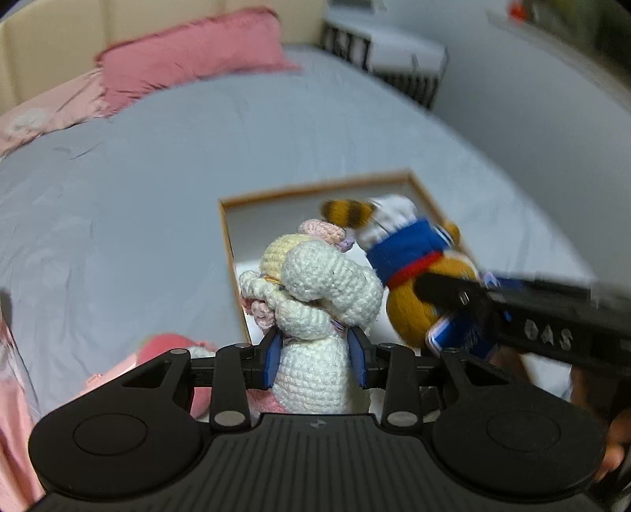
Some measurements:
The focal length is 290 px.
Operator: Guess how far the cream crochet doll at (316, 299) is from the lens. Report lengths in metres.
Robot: about 0.131 m
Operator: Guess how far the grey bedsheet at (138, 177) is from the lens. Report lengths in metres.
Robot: about 0.453 m
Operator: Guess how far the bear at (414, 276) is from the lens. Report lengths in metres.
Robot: about 0.179 m
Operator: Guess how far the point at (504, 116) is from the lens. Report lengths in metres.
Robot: about 1.039 m
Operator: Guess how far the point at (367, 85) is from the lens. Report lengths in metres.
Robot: about 0.859 m
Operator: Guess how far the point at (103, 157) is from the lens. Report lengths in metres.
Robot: about 0.488 m
